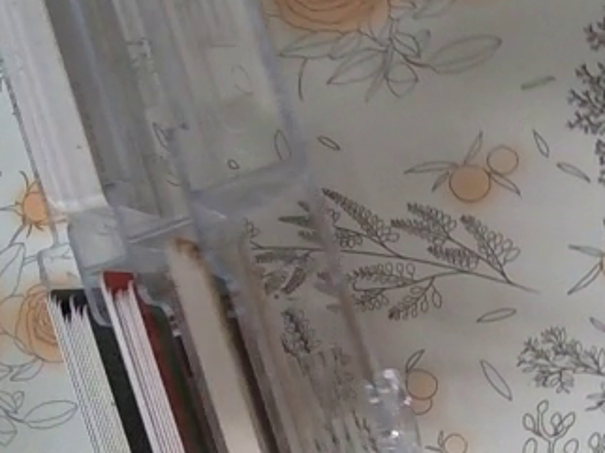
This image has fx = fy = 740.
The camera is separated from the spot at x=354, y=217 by 22 cm.
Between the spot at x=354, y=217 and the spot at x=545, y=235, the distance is 6 cm.
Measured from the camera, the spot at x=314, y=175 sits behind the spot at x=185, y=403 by 7 cm.
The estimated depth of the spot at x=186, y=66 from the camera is 23 cm.
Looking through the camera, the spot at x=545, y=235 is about 20 cm away.
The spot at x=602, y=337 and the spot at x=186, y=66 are 15 cm apart.
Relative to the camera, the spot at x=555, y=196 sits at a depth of 20 cm.
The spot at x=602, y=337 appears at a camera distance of 20 cm.
